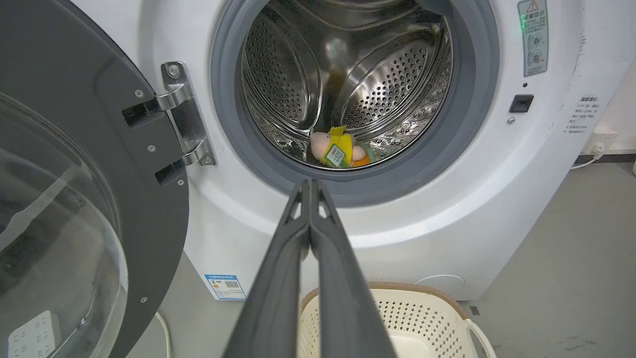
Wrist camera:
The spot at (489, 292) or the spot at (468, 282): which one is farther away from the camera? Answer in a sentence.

My answer is the spot at (489, 292).

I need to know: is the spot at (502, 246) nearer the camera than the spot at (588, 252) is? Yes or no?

yes

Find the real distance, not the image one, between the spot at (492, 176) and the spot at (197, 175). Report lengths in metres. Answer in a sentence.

I get 0.438 m.

